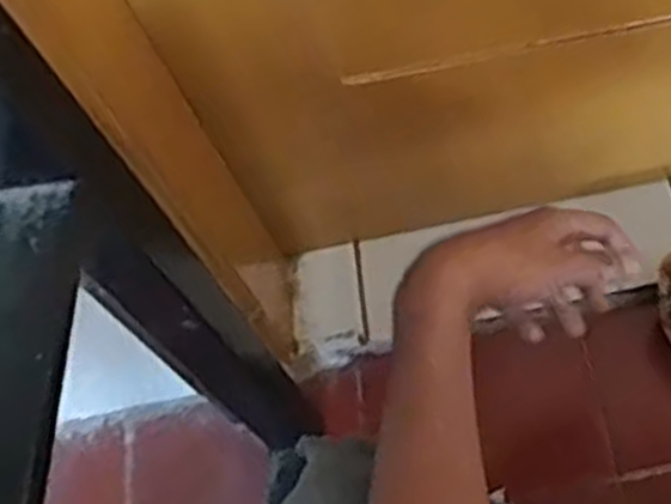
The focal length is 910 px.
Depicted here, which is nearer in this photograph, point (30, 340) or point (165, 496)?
point (30, 340)

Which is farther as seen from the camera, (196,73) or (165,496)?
(165,496)

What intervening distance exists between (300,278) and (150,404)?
0.585 ft

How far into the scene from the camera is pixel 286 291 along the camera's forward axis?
84.7 cm

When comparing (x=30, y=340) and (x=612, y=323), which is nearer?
(x=30, y=340)

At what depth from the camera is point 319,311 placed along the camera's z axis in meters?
0.842

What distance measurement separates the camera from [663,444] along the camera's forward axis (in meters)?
0.892

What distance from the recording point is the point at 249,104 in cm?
68.1

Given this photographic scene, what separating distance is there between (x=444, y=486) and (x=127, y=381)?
48.8cm

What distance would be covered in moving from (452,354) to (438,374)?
0.041 ft

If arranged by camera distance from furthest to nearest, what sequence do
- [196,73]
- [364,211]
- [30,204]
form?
[364,211], [196,73], [30,204]

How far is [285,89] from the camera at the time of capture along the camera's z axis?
2.221 feet

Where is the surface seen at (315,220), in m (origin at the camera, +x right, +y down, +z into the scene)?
(-0.017, -0.029, 0.854)

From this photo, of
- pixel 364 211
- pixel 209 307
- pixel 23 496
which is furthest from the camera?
pixel 364 211

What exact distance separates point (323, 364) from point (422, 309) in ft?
1.122

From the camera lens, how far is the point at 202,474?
868 mm

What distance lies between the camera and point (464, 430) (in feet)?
1.594

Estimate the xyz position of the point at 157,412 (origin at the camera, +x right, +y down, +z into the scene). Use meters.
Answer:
(-0.156, 0.144, 0.882)

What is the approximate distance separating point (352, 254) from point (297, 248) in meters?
0.052

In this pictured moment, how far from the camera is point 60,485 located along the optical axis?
83.5 cm

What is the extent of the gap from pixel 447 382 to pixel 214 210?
32.0 centimetres

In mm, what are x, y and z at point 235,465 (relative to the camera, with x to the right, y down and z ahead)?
(-87, 193, 877)

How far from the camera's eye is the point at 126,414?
2.884 ft
